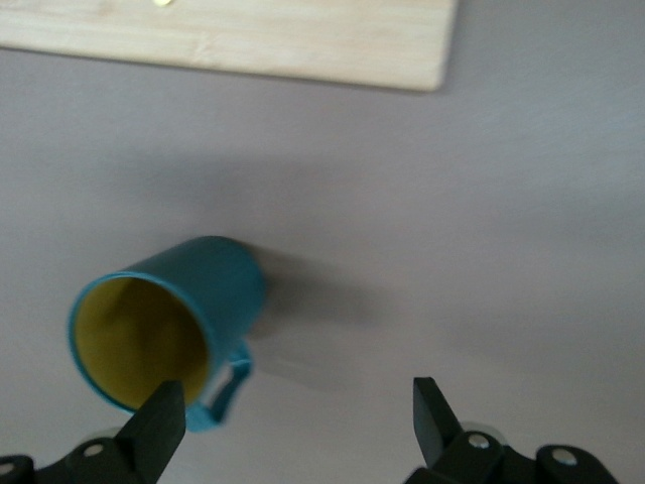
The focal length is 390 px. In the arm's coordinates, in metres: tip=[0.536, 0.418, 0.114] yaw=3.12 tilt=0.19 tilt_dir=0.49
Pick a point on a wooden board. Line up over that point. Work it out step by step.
Wooden board: at (377, 42)
Going straight down, the gripper lands at: (335, 294)
Gap right in the picture: about 0.028 m
Gap up in the picture: about 0.158 m
Picture right, in the arm's axes = (cos(yaw), sin(yaw)) = (cos(3.12), sin(3.12)) = (-1.000, 0.022)
Picture up, in the arm's axes = (-sin(yaw), cos(yaw)) = (-0.022, -1.000)
Move = gap right * picture right + gap up * picture up = 0.028 * (-1.000, 0.022) + 0.158 * (-0.022, -1.000) = (-0.031, -0.157) m
Target = tip + move = (0.536, 0.418) + (-0.031, -0.157) = (0.505, 0.261) m
Distance to move = sqrt((-0.031)^2 + (-0.157)^2) = 0.160 m
Lined up to begin with (within 0.02 m)? 0.160 >= 0.02, so no
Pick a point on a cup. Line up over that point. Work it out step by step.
Cup: at (137, 347)
Going straight down, the gripper lands at: (335, 294)
Gap right in the picture: about -0.115 m
Gap up in the picture: about -0.018 m
Picture right, in the arm's axes = (cos(yaw), sin(yaw)) = (cos(3.12), sin(3.12)) = (-1.000, 0.022)
Picture up, in the arm's axes = (-sin(yaw), cos(yaw)) = (-0.022, -1.000)
Move = gap right * picture right + gap up * picture up = -0.115 * (-1.000, 0.022) + (-0.018) * (-0.022, -1.000) = (0.115, 0.015) m
Target = tip + move = (0.536, 0.418) + (0.115, 0.015) = (0.651, 0.433) m
Distance to move = sqrt(0.115^2 + 0.015^2) = 0.116 m
Lined up to begin with (within 0.02 m)? 0.116 >= 0.02, so no
